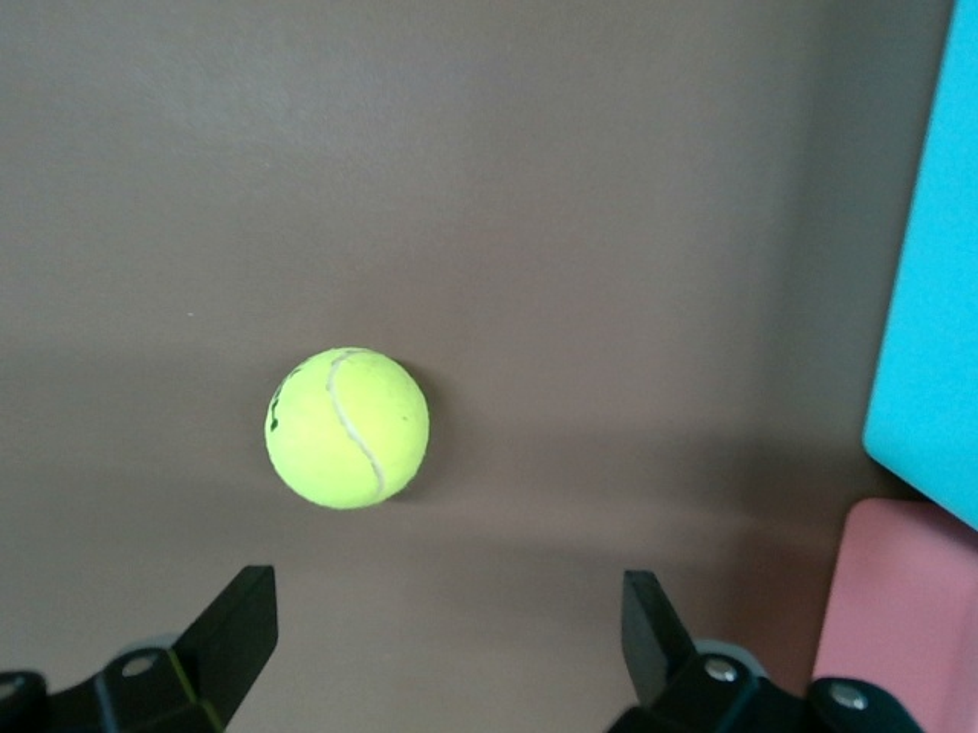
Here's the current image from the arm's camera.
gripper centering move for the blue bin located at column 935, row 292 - Right: 19 cm and up: 8 cm.
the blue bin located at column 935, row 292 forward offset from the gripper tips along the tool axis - 8 cm.
